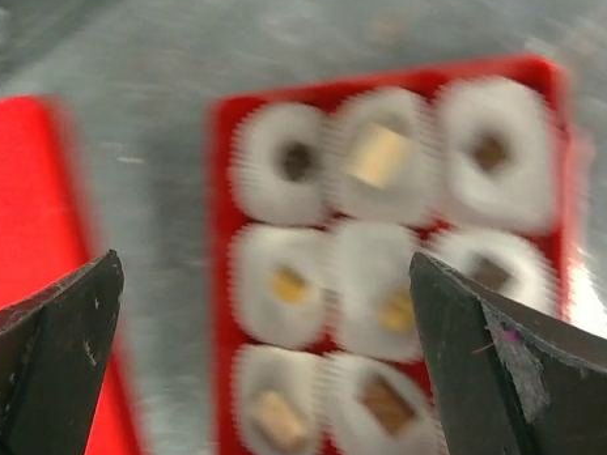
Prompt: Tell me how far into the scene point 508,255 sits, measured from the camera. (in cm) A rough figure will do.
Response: 32 centimeters

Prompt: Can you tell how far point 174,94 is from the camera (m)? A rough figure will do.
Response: 0.41 meters

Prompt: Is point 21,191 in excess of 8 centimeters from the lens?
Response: yep

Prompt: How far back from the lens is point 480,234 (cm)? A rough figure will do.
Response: 32 centimeters

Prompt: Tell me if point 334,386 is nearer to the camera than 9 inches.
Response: nope

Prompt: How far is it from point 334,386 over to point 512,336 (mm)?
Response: 265 millimeters

